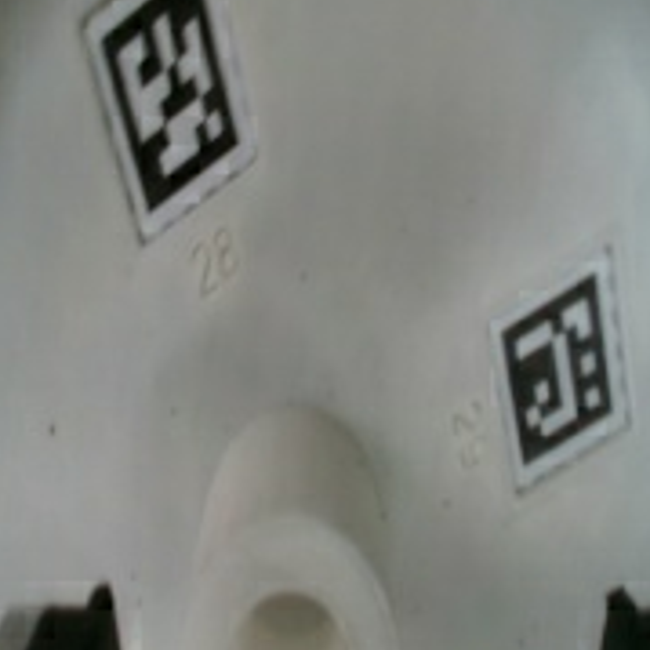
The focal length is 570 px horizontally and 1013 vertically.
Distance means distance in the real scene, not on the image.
Question: Could you work out the distance between the spot at pixel column 622, row 339 and the spot at pixel column 288, row 63?
Answer: Approx. 0.078 m

Question: What's the distance from my viewpoint to the spot at pixel column 288, row 361?
Answer: Approx. 0.122 m

Question: How far is the spot at pixel column 34, row 579 from me, looking through this camera?
Answer: Approx. 0.131 m

